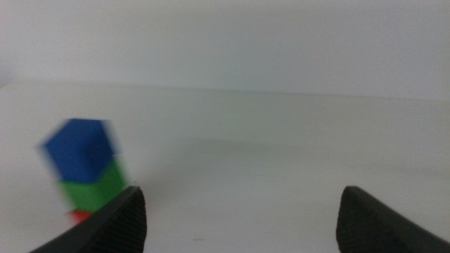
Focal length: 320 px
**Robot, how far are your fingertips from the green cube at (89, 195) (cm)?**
29.2

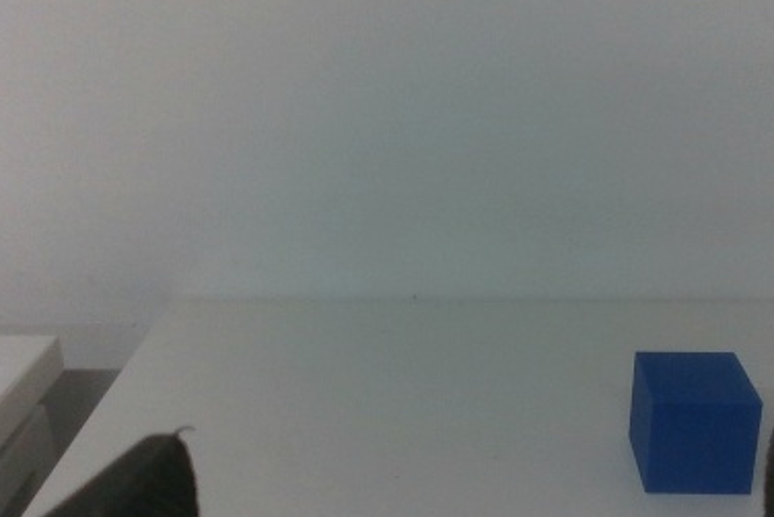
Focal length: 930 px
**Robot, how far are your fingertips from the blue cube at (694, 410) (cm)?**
33.4

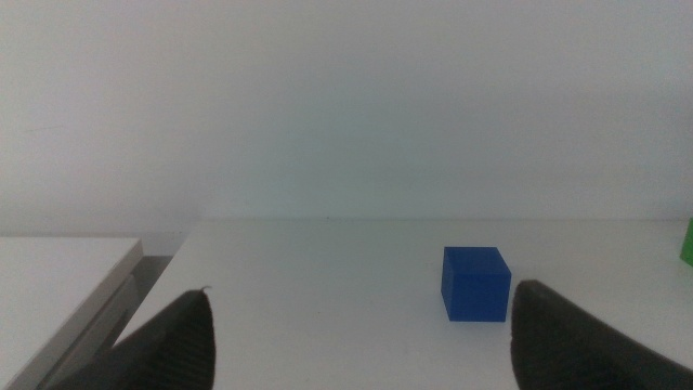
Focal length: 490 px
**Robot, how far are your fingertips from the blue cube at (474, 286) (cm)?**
33.8

